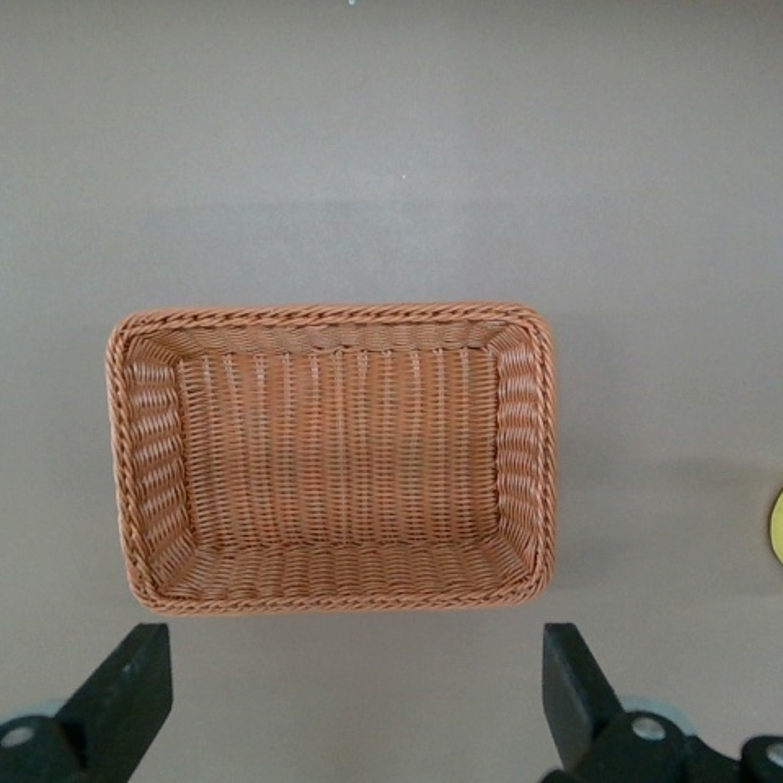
Does the brown basket at [325, 455] appear on the right-hand side relative to the gripper? Answer in JSON.
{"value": false}
How far forward along the gripper's axis does the brown basket at [325, 455] sit relative to the gripper's fingertips? Answer in mm. Answer in JSON.
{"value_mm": 384}
